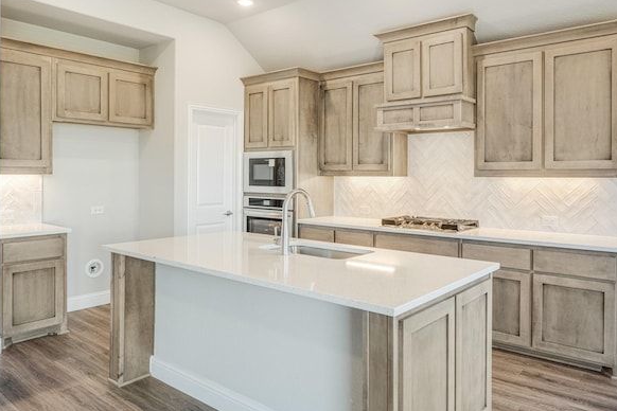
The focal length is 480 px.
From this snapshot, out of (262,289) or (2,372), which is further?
(2,372)

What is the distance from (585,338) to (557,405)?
2.34 ft

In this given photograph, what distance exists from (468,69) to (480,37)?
1.47 feet

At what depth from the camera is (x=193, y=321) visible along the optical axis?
9.92 ft

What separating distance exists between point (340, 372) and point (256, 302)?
642 mm

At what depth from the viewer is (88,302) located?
5.05m

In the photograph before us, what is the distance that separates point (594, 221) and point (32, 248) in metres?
4.57

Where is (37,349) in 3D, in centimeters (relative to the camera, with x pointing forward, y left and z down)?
(384, 214, 113)

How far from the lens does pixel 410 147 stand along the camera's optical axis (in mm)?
4874

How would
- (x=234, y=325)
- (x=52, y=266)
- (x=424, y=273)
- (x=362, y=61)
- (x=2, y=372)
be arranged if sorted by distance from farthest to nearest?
(x=362, y=61) → (x=52, y=266) → (x=2, y=372) → (x=234, y=325) → (x=424, y=273)

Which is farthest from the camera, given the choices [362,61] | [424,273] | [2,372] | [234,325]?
[362,61]

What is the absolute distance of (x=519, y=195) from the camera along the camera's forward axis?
4.18m

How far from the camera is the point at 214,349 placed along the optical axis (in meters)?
2.89

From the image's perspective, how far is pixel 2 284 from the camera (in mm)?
3816

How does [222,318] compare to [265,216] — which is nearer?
[222,318]

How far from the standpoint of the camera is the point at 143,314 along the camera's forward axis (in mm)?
3254

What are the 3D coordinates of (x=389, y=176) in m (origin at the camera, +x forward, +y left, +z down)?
(4.79, -0.81, -0.29)

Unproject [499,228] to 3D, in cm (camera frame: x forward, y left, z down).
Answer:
(431, -173, 21)

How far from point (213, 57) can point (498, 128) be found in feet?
10.2

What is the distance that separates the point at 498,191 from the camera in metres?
4.30

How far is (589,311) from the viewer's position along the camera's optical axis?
3.35m

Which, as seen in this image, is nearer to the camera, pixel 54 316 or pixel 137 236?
pixel 54 316

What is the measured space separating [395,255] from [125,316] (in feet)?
5.89
